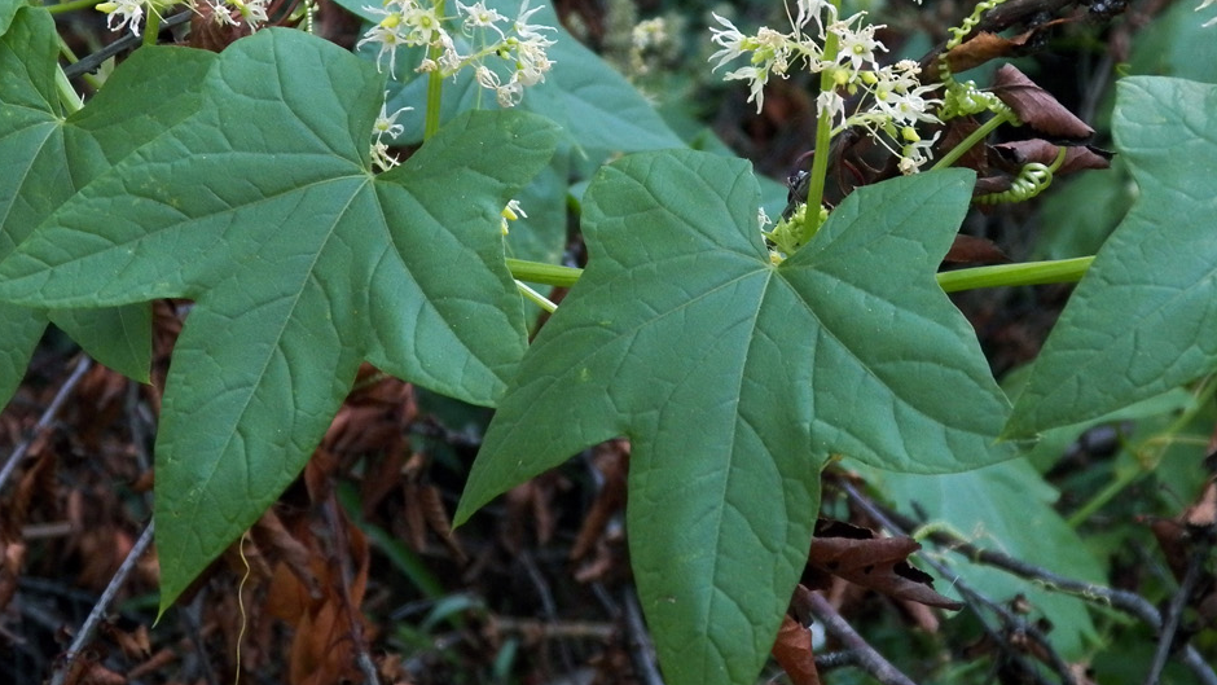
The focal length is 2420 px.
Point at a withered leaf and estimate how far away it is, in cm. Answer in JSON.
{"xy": [873, 563], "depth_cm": 56.6}
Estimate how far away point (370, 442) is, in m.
0.779
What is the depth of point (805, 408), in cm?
50.1
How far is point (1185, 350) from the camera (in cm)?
49.7
